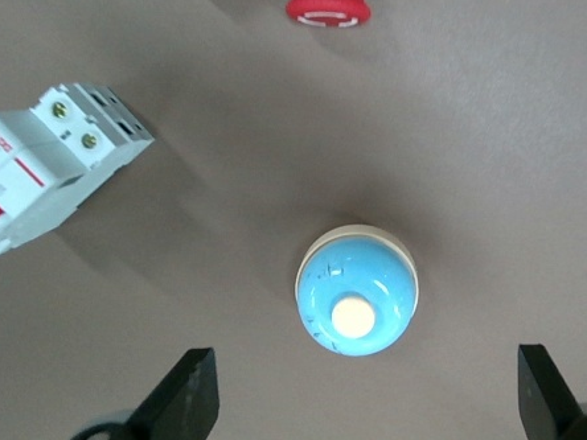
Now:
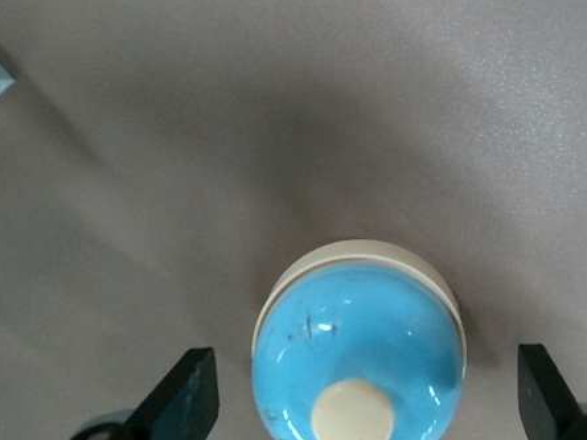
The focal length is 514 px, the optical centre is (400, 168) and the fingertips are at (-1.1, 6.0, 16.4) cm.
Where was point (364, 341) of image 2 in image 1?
[359, 278]
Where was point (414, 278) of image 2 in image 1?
[387, 245]
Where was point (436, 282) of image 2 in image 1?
[400, 247]
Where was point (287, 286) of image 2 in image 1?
[315, 251]
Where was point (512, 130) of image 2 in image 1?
[441, 159]
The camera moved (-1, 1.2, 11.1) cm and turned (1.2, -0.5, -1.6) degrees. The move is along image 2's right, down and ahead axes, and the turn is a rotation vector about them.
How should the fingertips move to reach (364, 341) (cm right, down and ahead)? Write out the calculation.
Same point in image 1: (359, 278)
Lens distortion: small
Without the rotation = (359, 278) rotated by (-1.2, 0.5, 1.6) degrees = (360, 288)
Parallax in y = 288 - 341 = -53 px
Pixels from centre = 288 - 168 = 120 px
Depth = (focal length × move down - pixels from centre × move ahead) / parallax = (514 × 1.2 - 120 × 11.1) / (-53) = (616.8 - 1332) / (-53) = -715.2 / (-53) = 13.5 cm
Right of the camera = (x - centre x) × depth / focal length = (364 - 400) × 13.5 / 514 = -0.9 cm
Down from the camera = (y - centre y) × depth / focal length = (341 - 168) × 13.5 / 514 = 4.5 cm
From the fingertips = (right, down, depth) - fingertips = (-0.9, 4.5, 13.5) - (-1.1, 6.0, 16.4) = (0.2, -1.5, -2.9) cm
If I closed now, would that point be between the fingertips? maybe
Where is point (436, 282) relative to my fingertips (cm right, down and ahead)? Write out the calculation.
Same point in image 1: (400, 247)
Lens distortion: small
Without the rotation = (400, 247) rotated by (-1.2, 0.5, 1.6) degrees = (402, 258)
Parallax in x = 402 - 436 = -34 px
Pixels from centre = 402 - 400 = 2 px
Depth = (focal length × move right - pixels from centre × move ahead) / parallax = (514 × (-1) - 2 × 11.1) / (-34) = (-514 - 22.2) / (-34) = -536.2 / (-34) = 15.8 cm
Right of the camera = (x - centre x) × depth / focal length = (436 - 400) × 15.8 / 514 = 1.1 cm
Down from the camera = (y - centre y) × depth / focal length = (282 - 168) × 15.8 / 514 = 3.5 cm
From the fingertips = (right, down, depth) - fingertips = (1.1, 3.5, 15.8) - (-1.1, 6.0, 16.4) = (2.2, -2.5, -0.6) cm
If I closed now, would that point be between the fingertips? no
